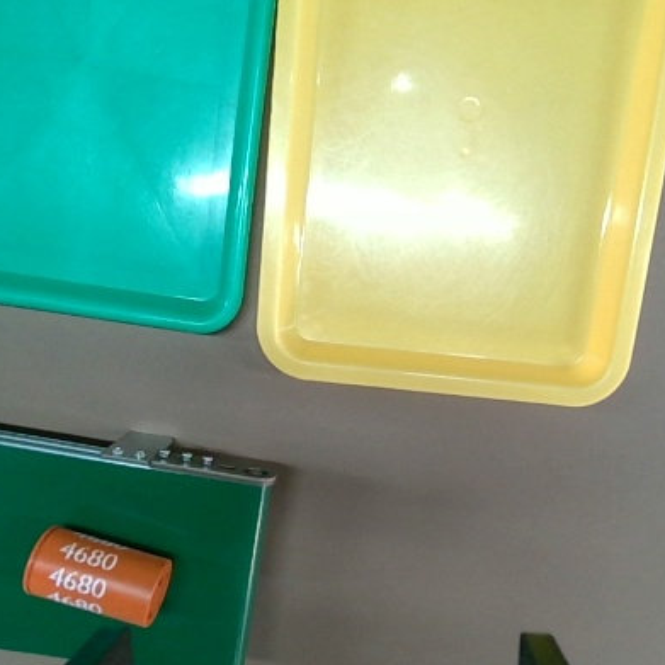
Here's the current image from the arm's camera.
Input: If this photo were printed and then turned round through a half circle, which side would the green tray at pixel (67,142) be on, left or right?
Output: right
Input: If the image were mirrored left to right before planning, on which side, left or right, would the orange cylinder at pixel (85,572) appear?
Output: right
